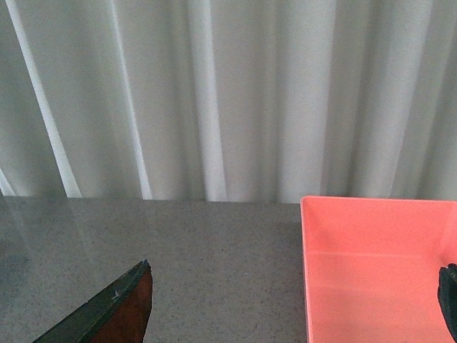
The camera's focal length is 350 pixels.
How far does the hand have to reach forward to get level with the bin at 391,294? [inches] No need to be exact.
The bin at 391,294: 11in.
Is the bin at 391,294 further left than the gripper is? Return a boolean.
False
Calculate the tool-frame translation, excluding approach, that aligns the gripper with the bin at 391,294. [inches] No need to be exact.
Move the gripper 7in right and 12in down.
